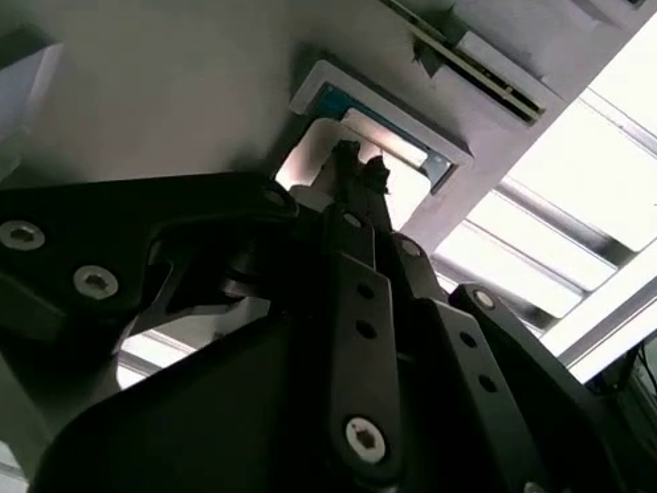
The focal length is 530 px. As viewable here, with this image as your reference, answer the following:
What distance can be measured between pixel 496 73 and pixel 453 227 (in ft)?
0.22

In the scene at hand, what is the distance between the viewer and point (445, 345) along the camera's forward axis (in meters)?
0.09

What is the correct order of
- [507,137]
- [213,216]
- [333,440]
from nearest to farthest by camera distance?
[333,440]
[213,216]
[507,137]

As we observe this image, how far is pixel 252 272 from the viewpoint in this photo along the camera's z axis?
0.11 m

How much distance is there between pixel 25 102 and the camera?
6.21 inches

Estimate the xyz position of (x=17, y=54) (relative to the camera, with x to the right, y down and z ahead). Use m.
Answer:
(-0.087, -0.054, 0.140)

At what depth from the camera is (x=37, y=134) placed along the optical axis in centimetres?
17.0

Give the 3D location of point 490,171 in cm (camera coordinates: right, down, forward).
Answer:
(5.4, -2.5, 17.6)

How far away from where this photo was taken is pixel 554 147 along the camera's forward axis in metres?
0.18

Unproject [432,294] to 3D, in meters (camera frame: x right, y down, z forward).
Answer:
(0.023, 0.010, 0.116)

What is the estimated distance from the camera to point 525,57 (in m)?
0.15

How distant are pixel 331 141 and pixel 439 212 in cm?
5.1

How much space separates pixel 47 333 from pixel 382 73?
0.12 metres

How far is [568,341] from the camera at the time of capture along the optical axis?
0.754 feet

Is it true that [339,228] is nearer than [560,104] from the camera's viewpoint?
Yes

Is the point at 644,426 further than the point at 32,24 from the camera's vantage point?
Yes

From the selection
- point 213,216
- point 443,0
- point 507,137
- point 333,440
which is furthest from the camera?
point 507,137

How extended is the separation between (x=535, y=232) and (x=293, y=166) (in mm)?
98

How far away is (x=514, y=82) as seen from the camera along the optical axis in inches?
5.36

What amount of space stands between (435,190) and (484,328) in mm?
66

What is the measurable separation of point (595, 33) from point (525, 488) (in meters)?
0.13

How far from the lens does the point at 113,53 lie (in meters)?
0.15

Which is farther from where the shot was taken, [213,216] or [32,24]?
[32,24]
